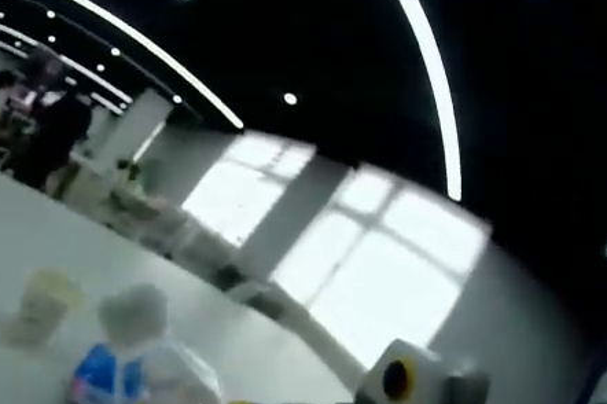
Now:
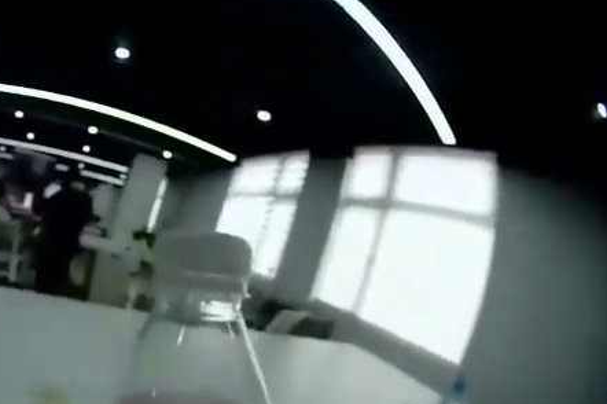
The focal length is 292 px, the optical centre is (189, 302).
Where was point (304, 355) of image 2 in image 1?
[258, 327]
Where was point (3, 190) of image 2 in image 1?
[12, 80]
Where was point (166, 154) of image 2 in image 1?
[177, 99]
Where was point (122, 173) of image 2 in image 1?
[124, 103]
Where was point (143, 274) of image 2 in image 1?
[110, 204]
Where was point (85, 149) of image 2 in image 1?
[100, 68]
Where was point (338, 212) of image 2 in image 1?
[323, 212]
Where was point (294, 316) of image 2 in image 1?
[252, 290]
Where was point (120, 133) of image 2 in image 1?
[140, 64]
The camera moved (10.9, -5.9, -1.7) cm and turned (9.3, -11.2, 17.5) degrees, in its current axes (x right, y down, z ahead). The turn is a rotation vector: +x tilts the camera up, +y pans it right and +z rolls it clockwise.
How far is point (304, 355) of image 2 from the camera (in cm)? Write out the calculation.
In image 1: (258, 327)
Lens distortion: too large to triangulate
Estimated depth ~ 128.5 cm
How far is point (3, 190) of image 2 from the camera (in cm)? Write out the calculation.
In image 1: (12, 80)
Lens distortion: too large to triangulate
Estimated depth ~ 245.4 cm
